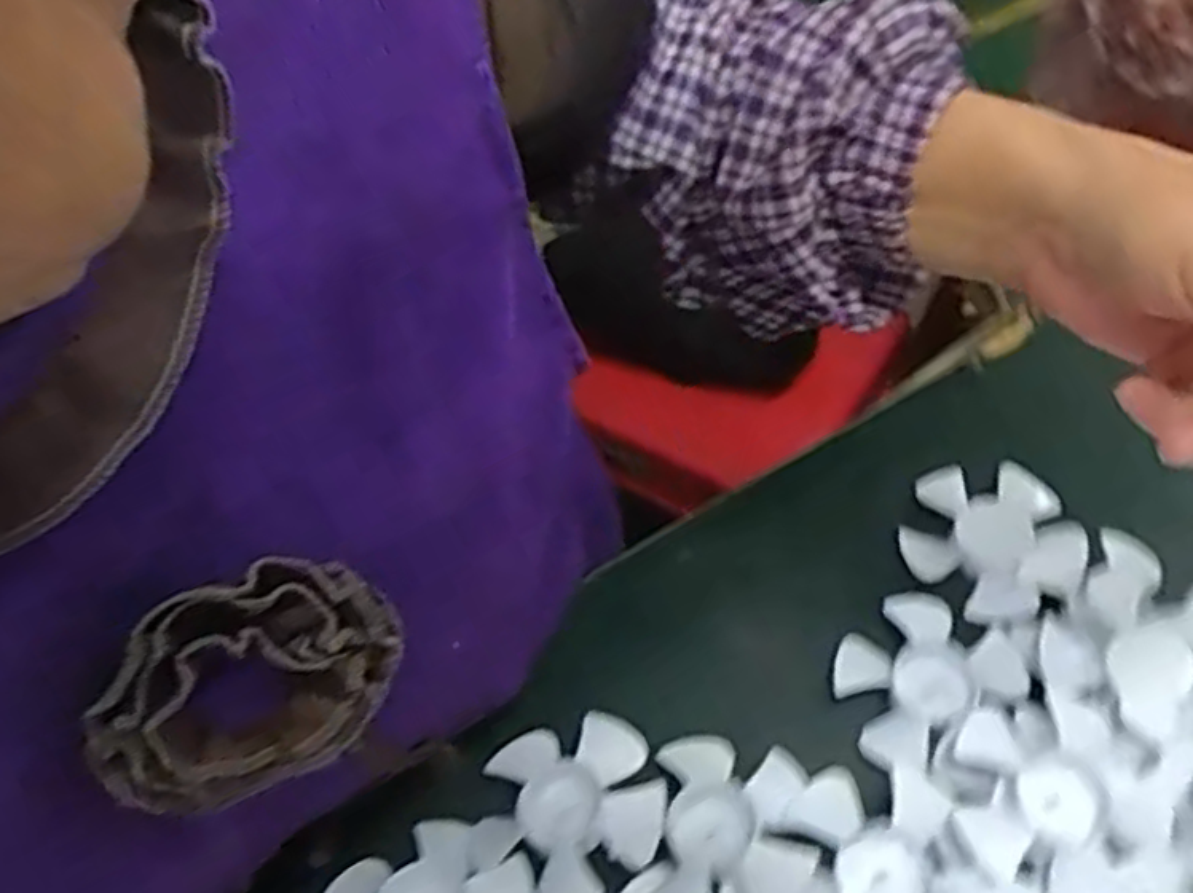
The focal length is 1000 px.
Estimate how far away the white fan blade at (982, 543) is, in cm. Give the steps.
Edges: (899, 543), (1088, 543)
Real size ≈ 7.8 cm
Size in the image = 1088 - 899 = 189 px
Distance = focal length · real size / size in the image = 1000 · 7.8 / 189 = 41.3 cm
